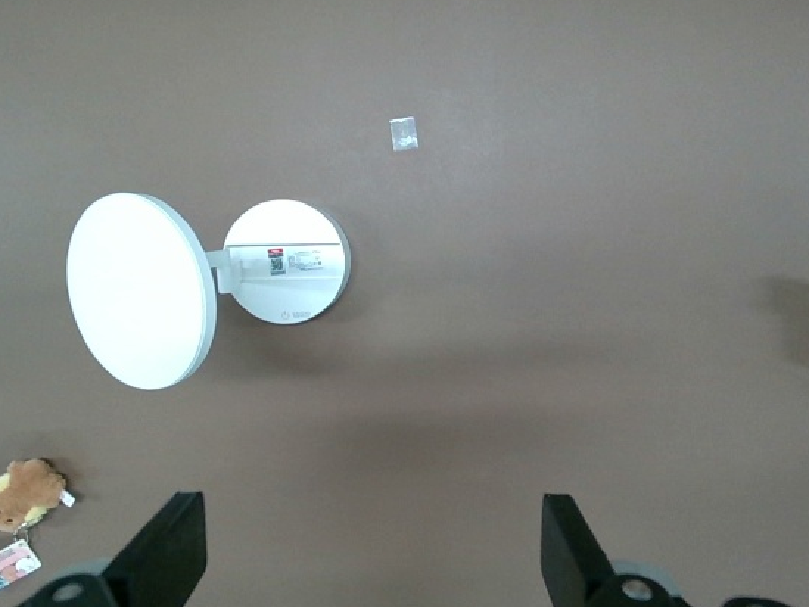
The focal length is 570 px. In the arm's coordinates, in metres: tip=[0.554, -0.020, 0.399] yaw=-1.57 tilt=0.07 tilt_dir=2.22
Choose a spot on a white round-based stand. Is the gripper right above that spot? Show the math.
White round-based stand: at (139, 277)
Where the gripper would land: (422, 300)
Gap right in the image ≈ -0.155 m
Gap up in the image ≈ 0.051 m
Image right, in the arm's axes = (cos(yaw), sin(yaw)) = (cos(-1.57), sin(-1.57)) = (0.001, -1.000)
Image up, in the arm's axes = (-sin(yaw), cos(yaw)) = (1.000, 0.001)
Move = gap right × image right + gap up × image up = -0.155 × (0.001, -1.000) + 0.051 × (1.000, 0.001) = (0.051, 0.155) m
Goal = tip + move = (0.554, -0.020) + (0.051, 0.155) = (0.605, 0.135) m
Length of the move = √(0.051² + 0.155²) = 0.163 m
Lined up (within 0.02 m)? 0.163 ≥ 0.02, so no
